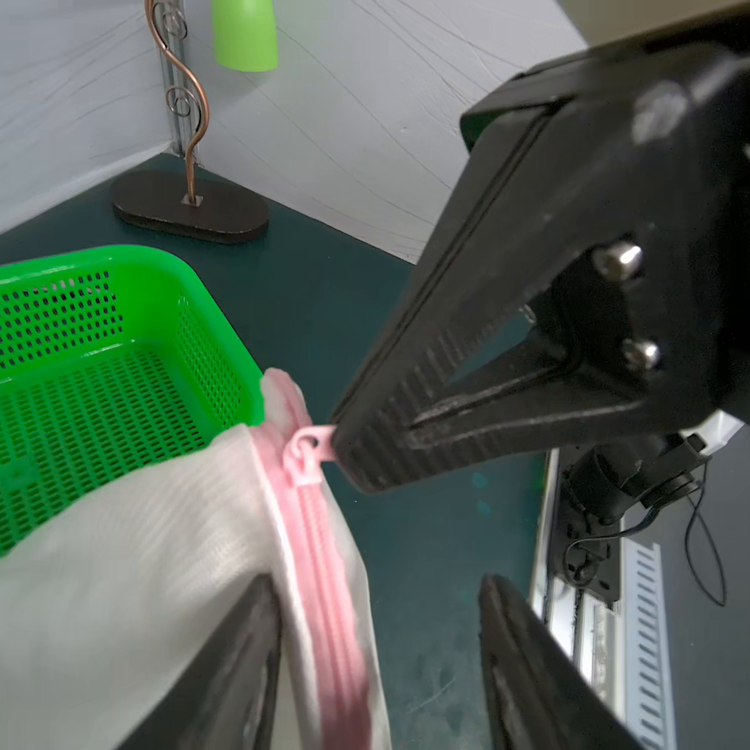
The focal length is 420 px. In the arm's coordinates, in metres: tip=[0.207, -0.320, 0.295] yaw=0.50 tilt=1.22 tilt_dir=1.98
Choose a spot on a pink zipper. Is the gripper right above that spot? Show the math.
Pink zipper: at (320, 564)
Where the gripper would land: (296, 718)
Error right in the image ≈ -0.015 m (as if seen from straight overhead; perspective puts the point's pixel right of the landing spot)
Error up in the image ≈ 0.001 m
Image right, in the arm's axes = (cos(yaw), sin(yaw)) = (cos(0.50), sin(0.50)) = (0.878, 0.479)
Image up, in the arm's axes = (-sin(yaw), cos(yaw)) = (-0.479, 0.878)
Move = error right * image right + error up * image up = -0.015 * (0.878, 0.479) + 0.001 * (-0.479, 0.878) = (-0.014, -0.006) m
New position = tip + move = (0.207, -0.320) + (-0.014, -0.006) = (0.193, -0.326) m
Length of the move = sqrt((-0.014)^2 + (-0.006)^2) = 0.015 m
Lined up (within 0.02 m)? 0.015 < 0.02, so yes
